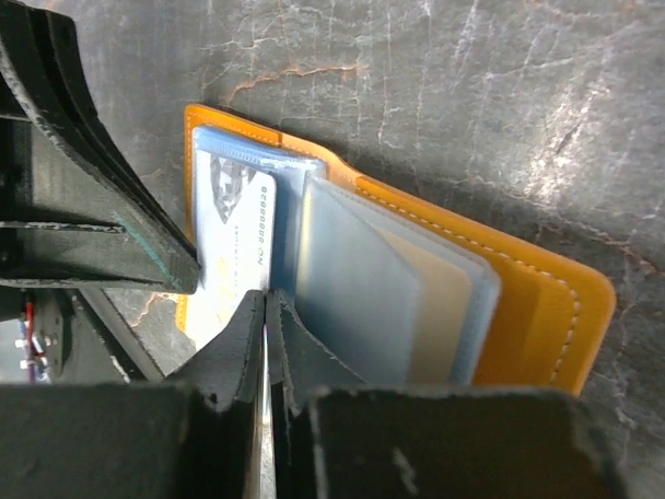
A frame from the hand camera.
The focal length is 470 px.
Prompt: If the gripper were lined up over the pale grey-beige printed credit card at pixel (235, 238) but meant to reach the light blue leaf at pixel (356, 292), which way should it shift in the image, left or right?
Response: right

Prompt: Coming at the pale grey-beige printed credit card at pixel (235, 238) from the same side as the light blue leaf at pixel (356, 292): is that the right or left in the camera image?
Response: right

